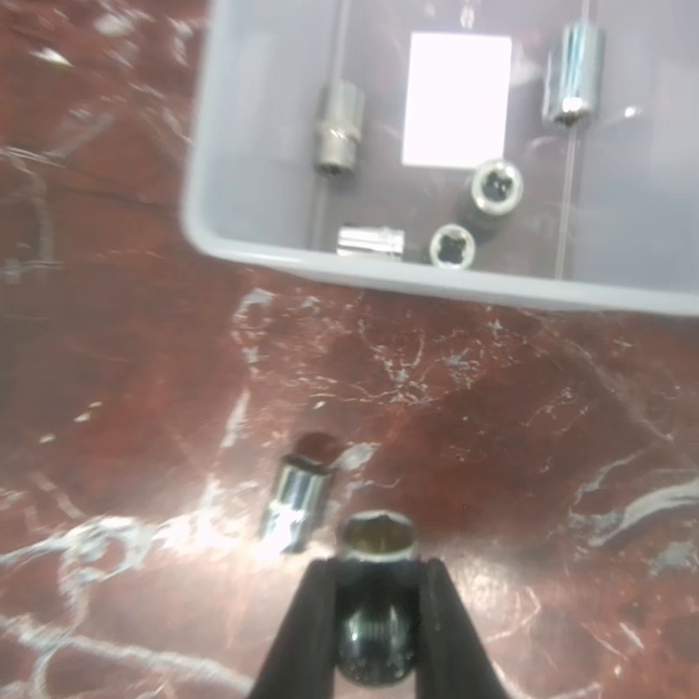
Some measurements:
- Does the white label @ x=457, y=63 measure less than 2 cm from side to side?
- Nope.
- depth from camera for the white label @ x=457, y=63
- 15.7 cm.
